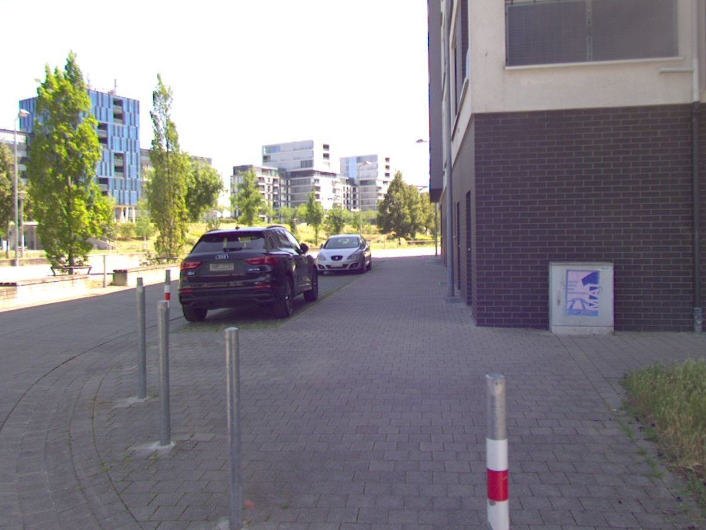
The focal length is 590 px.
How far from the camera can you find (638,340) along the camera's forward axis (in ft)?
24.5

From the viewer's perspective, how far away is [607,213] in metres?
8.09

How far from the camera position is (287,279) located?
403 inches

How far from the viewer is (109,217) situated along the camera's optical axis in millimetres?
19332

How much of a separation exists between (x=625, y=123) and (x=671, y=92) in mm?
680

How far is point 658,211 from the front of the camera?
7.94 meters

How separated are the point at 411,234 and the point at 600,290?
180 feet

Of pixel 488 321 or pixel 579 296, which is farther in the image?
pixel 488 321

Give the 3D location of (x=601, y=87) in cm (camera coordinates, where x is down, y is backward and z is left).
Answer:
(-237, -797, -342)

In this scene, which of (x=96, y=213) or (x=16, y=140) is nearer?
(x=96, y=213)

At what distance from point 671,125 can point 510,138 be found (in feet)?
6.97

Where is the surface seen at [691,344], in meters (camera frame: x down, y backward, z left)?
(0.92, -7.08, -4.06)

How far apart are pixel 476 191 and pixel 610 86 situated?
7.53 feet

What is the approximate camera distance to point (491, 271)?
329 inches

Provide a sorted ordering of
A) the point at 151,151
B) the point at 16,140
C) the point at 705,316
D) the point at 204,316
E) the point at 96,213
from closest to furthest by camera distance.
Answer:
the point at 705,316, the point at 204,316, the point at 96,213, the point at 151,151, the point at 16,140

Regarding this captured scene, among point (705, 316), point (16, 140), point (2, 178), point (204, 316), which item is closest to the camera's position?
point (705, 316)

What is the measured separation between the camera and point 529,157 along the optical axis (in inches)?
324

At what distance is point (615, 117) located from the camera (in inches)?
315

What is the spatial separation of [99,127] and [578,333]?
56.1ft

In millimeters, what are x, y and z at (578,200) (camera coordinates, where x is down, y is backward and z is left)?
(-872, -8155, -3132)

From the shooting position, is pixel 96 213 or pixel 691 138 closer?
pixel 691 138

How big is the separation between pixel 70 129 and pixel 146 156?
7196 millimetres

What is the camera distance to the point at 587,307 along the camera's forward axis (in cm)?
781
